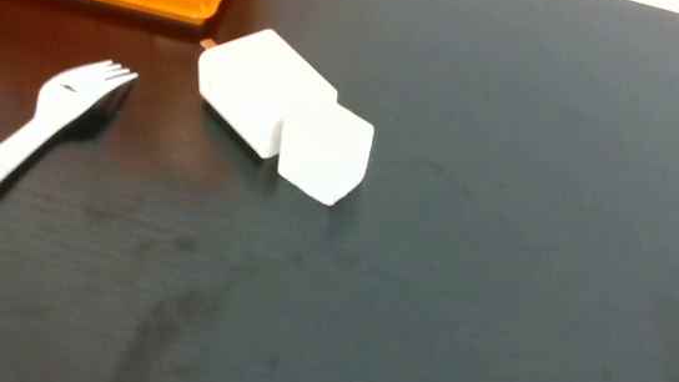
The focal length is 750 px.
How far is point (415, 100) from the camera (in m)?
0.411
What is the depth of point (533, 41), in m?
0.468
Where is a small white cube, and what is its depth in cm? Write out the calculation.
Position in the image: (325, 150)
Endpoints: (282, 125), (365, 175)
Span in pixels = sqrt((365 - 282)^2 + (175 - 125)^2) = 97 px
True span ≈ 4.5 cm
Distance from the camera = focal length * true span / span in pixels = 750 * 4.5 / 97 = 34.8 cm
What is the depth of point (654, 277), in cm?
36.8
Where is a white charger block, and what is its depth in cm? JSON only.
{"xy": [267, 101], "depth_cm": 34.5}
